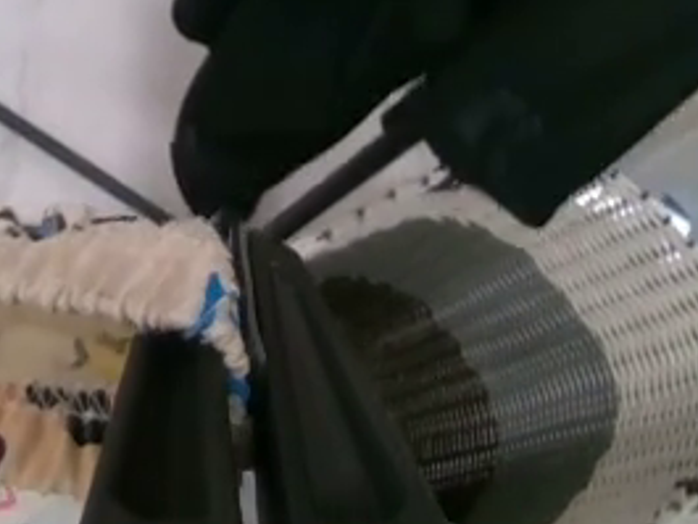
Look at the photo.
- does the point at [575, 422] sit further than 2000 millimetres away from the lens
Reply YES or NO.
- NO
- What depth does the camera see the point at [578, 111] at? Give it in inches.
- It's roughly 14.0 inches from the lens.
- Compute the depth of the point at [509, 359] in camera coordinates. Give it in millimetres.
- The camera is 1018 millimetres from the point at [509, 359].
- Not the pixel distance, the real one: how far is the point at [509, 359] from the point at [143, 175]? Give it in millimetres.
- Close to 489 millimetres.
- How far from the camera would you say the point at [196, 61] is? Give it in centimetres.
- It's 117.3 centimetres away.
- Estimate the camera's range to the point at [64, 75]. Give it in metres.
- Roughly 1.050 metres from the viewpoint.
